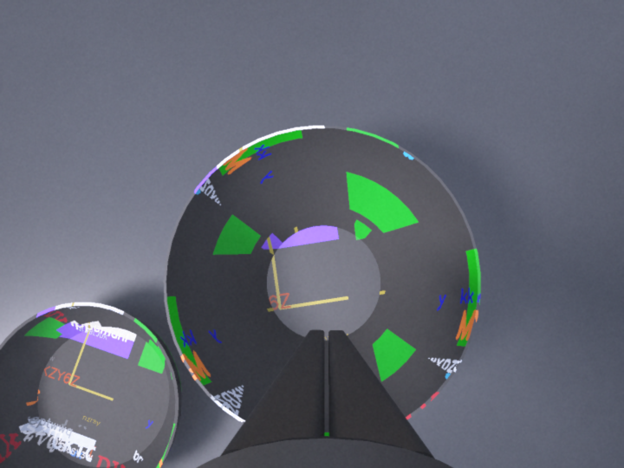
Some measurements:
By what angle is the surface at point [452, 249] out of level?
67°

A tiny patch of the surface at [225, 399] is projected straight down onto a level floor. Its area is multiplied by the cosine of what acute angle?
75°

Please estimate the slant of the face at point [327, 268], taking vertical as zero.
90°

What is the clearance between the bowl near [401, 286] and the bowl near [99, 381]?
1 inch

